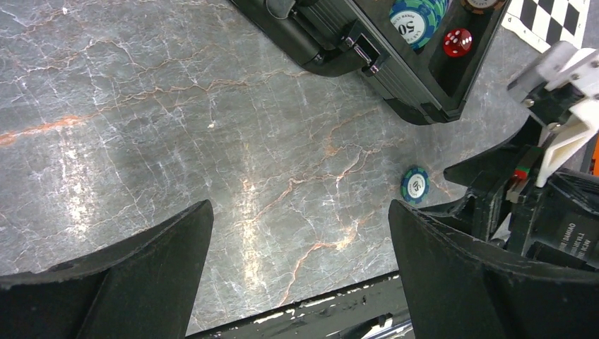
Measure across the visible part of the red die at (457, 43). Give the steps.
True span ≈ 2.4 cm
Opposite edges: (457, 28), (457, 56)
Apparent span = 56 - 28 = 28 px
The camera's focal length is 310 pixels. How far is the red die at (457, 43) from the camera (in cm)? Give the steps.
Depth = focal length × true span / apparent span = 310 × 2.4 / 28 = 26.6 cm
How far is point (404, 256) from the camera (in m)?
0.126
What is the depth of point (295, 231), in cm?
26.9
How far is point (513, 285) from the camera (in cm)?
6.1
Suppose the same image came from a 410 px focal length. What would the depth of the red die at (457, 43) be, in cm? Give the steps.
Depth = focal length × true span / apparent span = 410 × 2.4 / 28 = 35.1 cm
